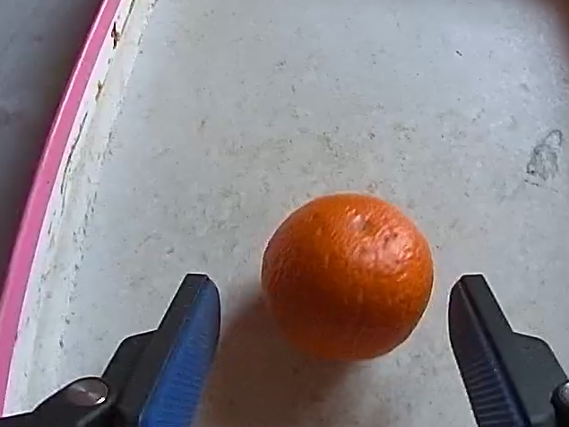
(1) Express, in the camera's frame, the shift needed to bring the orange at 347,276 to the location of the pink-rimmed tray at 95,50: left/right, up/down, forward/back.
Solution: 2.8 inches to the left, 2.1 inches up, 1.6 inches forward
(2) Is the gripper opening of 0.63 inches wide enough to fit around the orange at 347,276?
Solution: No
